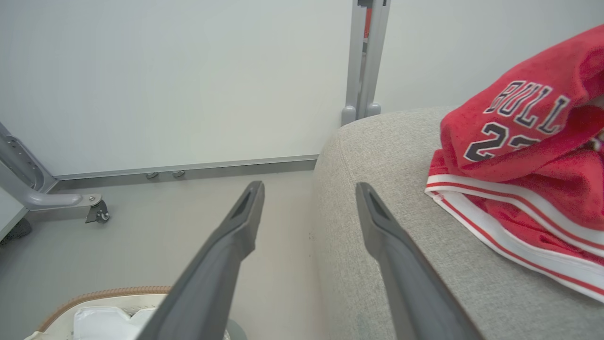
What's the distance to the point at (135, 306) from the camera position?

380 mm

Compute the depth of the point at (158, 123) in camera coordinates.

629 mm

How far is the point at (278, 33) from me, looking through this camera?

513 mm

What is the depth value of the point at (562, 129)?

122 mm

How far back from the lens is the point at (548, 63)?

121 mm

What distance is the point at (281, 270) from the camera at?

533 mm

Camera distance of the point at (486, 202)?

192 mm

